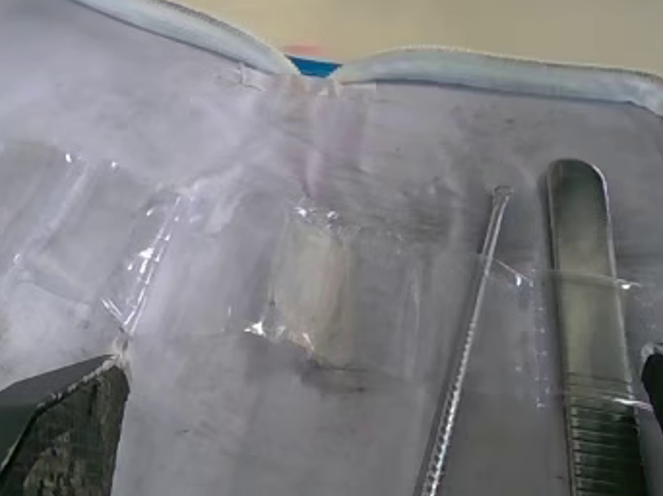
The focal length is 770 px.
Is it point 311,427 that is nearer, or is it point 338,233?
point 311,427

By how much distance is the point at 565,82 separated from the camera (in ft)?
0.541

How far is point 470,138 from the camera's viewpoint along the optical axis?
146 mm

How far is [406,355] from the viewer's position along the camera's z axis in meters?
0.105

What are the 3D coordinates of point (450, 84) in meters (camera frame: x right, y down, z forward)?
(0.025, -0.034, 0.163)

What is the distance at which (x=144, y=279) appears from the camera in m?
0.112

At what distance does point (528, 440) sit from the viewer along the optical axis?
96mm

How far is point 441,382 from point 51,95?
8.9cm

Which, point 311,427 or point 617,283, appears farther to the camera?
point 617,283

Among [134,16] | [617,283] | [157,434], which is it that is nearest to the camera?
[157,434]

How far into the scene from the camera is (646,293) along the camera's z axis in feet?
0.382

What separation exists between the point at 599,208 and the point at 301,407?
0.219 feet

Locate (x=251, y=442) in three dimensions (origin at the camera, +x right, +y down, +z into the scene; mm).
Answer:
(-10, 24, 93)

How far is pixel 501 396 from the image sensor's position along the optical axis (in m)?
0.101

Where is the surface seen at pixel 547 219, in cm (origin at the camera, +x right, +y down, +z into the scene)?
(3.6, -0.5, 12.9)

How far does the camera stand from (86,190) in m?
0.123

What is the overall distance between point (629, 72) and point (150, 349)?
4.72 inches

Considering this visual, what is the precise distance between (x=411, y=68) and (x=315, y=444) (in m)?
0.096

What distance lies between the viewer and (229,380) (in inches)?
3.92

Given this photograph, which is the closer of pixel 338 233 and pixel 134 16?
pixel 338 233

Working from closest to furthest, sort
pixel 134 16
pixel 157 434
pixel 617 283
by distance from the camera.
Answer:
pixel 157 434 < pixel 617 283 < pixel 134 16

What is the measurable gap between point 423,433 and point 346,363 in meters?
0.014
